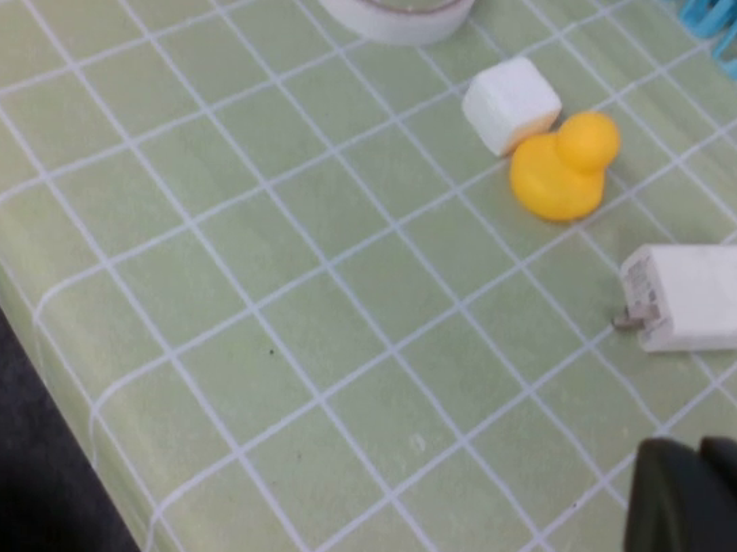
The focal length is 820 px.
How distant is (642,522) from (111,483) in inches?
11.06

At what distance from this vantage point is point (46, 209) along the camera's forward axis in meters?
0.354

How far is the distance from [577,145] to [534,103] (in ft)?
0.126

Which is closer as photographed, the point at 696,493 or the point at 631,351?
the point at 696,493

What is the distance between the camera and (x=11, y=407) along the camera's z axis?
1062mm

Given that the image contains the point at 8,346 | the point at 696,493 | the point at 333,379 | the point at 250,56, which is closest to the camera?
the point at 696,493

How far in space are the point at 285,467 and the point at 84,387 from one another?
0.283ft

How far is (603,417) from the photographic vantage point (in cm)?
37.4

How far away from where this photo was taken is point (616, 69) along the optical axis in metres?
0.480

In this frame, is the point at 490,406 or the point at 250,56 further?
the point at 250,56

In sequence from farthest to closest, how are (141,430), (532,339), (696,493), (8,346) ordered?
(8,346) → (532,339) → (141,430) → (696,493)

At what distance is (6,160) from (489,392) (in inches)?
9.30

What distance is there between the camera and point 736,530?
0.087 m

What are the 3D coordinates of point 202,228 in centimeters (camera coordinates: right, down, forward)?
(-7.5, -2.1, 36.8)

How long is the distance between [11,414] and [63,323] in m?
0.813

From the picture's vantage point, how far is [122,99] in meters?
0.388

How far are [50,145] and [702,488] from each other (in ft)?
1.105

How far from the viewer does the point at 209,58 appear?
0.410m

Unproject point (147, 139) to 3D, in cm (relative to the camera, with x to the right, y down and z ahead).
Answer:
(-10.3, -6.4, 38.2)

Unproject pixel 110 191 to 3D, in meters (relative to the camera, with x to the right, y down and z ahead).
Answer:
(-0.115, -0.038, 0.365)

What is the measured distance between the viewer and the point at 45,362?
0.355m

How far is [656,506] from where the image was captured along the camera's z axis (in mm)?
101
